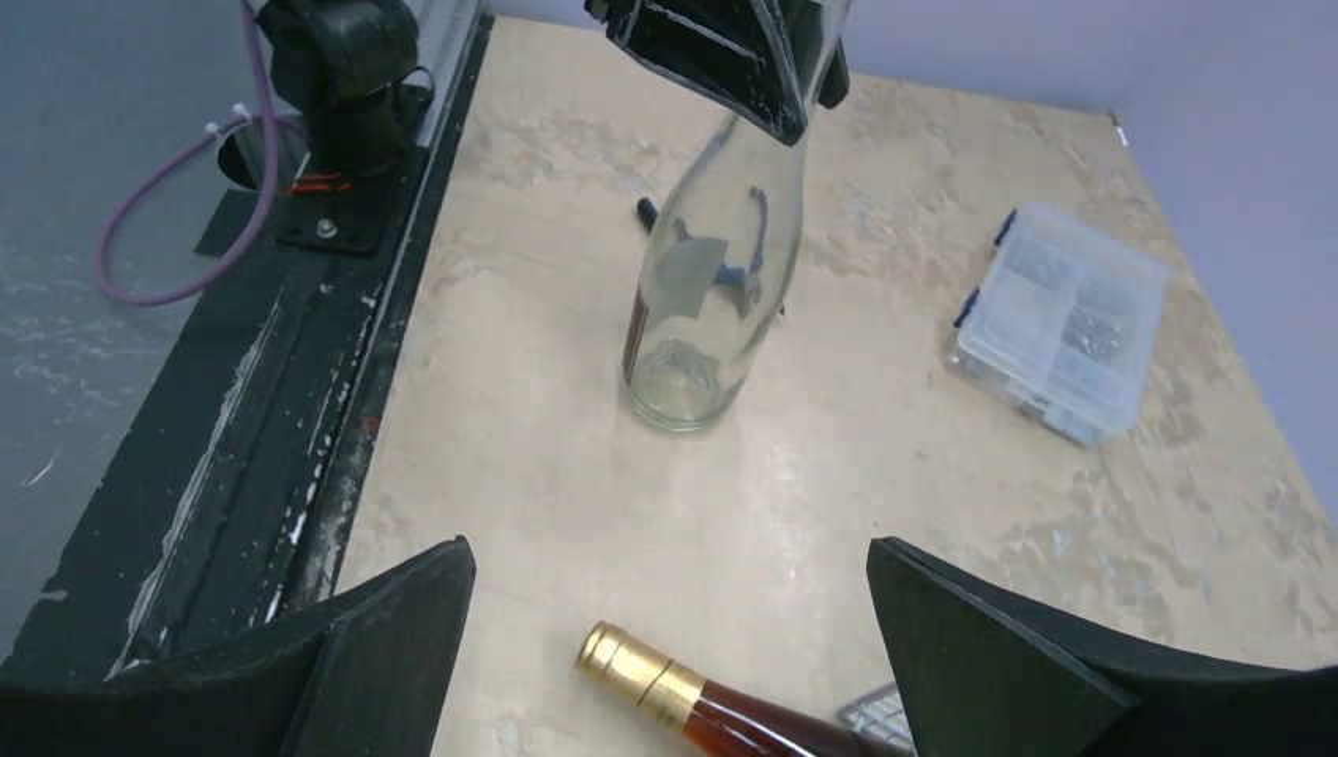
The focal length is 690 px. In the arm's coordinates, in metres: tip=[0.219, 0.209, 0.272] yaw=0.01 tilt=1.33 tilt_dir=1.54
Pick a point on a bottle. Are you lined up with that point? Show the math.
Bottle: pixel (736, 726)
Where the gripper would land if lowered vertically: (590, 728)
Offset right in the picture: about 0.067 m
Offset up in the picture: about -0.005 m
Picture right, in the arm's axes = (cos(yaw), sin(yaw)) = (cos(0.01), sin(0.01)) = (1.000, 0.010)
Picture up, in the arm's axes = (-sin(yaw), cos(yaw)) = (-0.010, 1.000)
Move = offset right * picture right + offset up * picture up = 0.067 * (1.000, 0.010) + (-0.005) * (-0.010, 1.000) = (0.067, -0.004) m
Target = tip + move = (0.219, 0.209) + (0.067, -0.004) = (0.286, 0.205) m
Length of the move = sqrt(0.067^2 + (-0.004)^2) = 0.067 m
Lined up (within 0.02 m)? 0.067 >= 0.02, so no
